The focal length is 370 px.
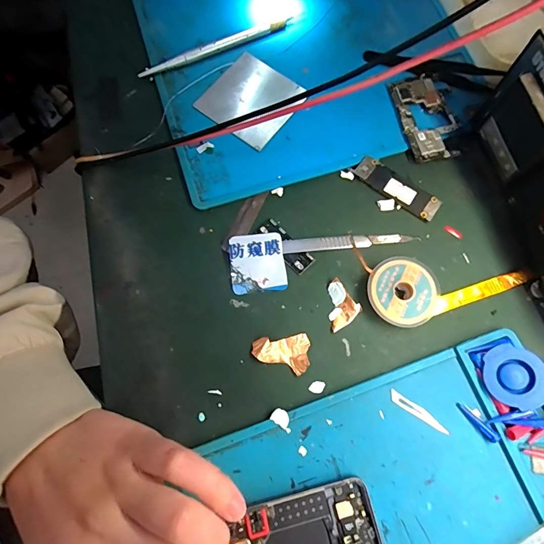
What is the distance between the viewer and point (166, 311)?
0.246m

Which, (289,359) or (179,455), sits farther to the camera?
(289,359)

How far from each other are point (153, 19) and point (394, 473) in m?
0.388

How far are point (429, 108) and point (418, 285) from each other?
14.4 centimetres

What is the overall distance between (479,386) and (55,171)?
121.7 cm

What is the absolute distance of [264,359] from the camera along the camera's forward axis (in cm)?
23.6

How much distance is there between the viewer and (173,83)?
294 mm

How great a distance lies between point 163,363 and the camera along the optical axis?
237 mm

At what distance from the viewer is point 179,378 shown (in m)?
0.234

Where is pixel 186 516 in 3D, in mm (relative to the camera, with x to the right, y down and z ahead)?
(-37, 106, 161)

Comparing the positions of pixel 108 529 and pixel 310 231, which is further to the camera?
pixel 310 231

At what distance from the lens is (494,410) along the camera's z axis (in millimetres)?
224

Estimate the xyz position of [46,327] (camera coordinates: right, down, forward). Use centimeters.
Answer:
(-15.5, 3.8, 25.4)

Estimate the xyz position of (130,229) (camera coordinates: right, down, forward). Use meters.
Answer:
(-0.101, -0.030, 0.265)

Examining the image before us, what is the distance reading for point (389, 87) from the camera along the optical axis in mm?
289

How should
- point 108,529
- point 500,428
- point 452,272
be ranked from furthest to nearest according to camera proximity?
point 452,272, point 500,428, point 108,529

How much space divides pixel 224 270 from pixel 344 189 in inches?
4.21

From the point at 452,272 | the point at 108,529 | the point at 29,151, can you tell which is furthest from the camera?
the point at 29,151

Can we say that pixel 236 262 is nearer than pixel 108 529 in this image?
No

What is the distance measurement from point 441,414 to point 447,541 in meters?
0.066

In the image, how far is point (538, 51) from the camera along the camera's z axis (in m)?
0.209

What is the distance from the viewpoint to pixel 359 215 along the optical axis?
26.6 cm

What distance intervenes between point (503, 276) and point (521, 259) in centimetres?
1.8
